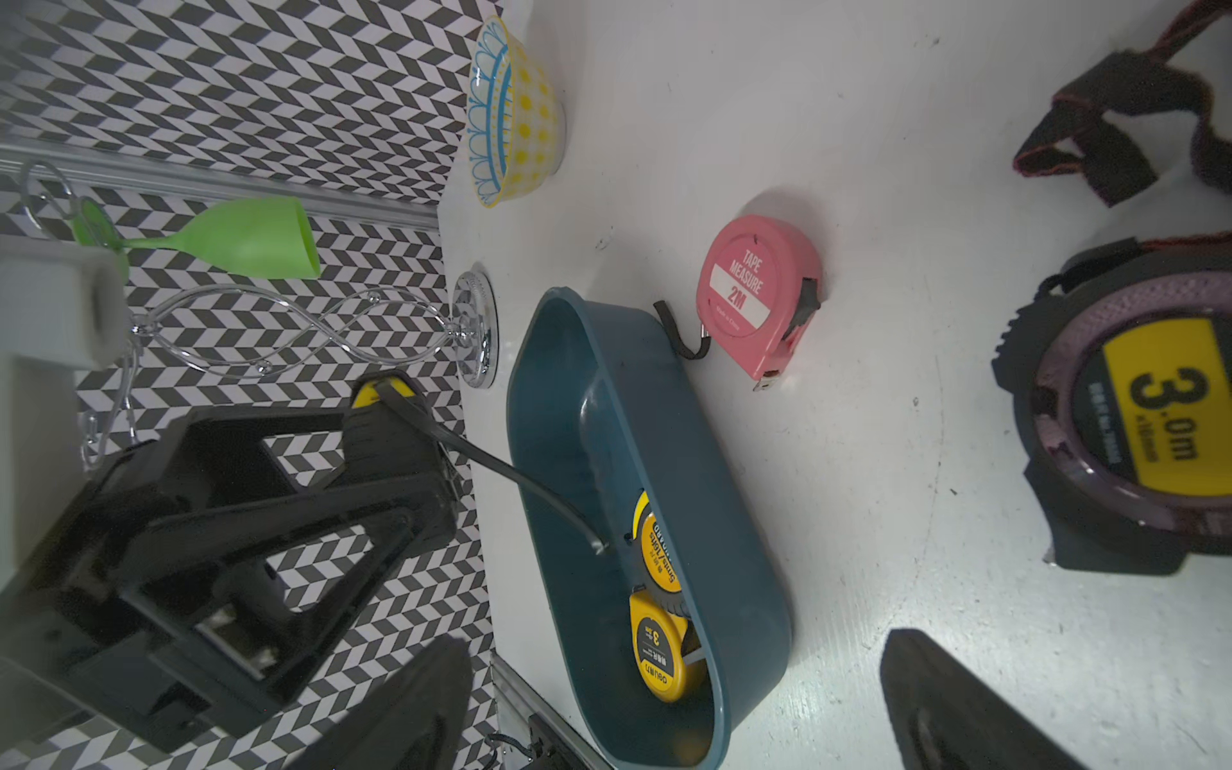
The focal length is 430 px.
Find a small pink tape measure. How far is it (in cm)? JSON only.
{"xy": [759, 287], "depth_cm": 18.3}
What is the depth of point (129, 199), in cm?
53.4
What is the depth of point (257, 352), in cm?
59.9
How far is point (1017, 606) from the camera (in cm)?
13.9
